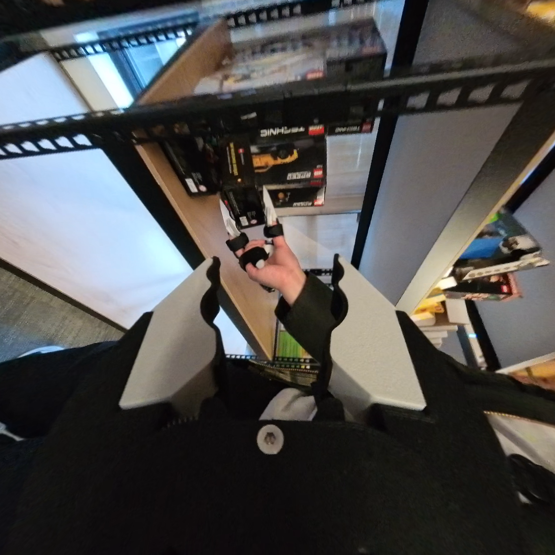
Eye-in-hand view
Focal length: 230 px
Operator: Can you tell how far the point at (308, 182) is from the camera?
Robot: 54.6cm
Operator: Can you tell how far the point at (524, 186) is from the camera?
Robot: 95.0cm
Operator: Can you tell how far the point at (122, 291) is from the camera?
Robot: 99.0cm
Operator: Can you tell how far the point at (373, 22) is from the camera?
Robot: 55.7cm
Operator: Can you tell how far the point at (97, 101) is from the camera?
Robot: 83.8cm
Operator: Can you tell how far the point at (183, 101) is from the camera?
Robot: 28.4cm
